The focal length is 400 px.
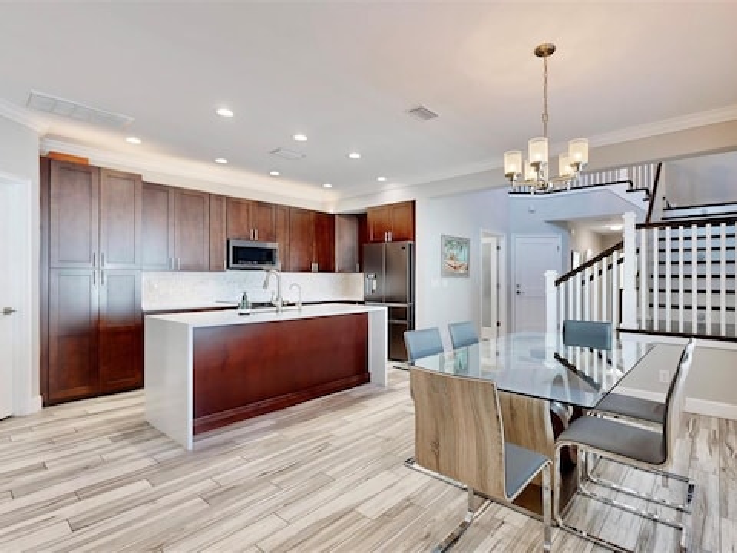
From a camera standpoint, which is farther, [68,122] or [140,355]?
[140,355]

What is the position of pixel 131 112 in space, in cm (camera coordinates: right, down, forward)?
(-196, -137, 357)

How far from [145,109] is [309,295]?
146 inches

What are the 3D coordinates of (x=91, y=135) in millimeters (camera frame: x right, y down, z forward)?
(-2692, -1380, 4221)

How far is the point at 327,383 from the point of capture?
4.21 m

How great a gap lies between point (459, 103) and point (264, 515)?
3045mm

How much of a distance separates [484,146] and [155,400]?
12.5ft

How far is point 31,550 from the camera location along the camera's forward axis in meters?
1.97

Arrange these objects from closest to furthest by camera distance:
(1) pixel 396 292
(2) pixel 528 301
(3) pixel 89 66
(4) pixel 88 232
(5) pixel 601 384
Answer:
(5) pixel 601 384
(3) pixel 89 66
(4) pixel 88 232
(1) pixel 396 292
(2) pixel 528 301

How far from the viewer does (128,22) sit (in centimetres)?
233

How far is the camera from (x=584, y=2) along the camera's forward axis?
1.92m

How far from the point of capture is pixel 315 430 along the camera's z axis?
325cm

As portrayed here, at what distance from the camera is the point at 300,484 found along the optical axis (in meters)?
2.44

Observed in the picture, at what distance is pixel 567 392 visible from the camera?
72.1 inches

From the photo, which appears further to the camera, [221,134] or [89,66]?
[221,134]

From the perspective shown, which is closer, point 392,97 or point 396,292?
point 392,97

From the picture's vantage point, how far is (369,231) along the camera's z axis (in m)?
6.32

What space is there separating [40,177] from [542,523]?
4.92 metres

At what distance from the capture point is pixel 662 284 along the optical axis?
4.27 m

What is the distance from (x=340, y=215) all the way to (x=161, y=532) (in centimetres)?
523

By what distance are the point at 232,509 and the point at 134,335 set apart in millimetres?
3041

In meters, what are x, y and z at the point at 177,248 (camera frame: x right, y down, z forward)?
(-2.25, -0.34, 5.03)

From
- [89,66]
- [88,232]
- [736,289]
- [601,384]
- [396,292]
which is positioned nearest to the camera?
[601,384]
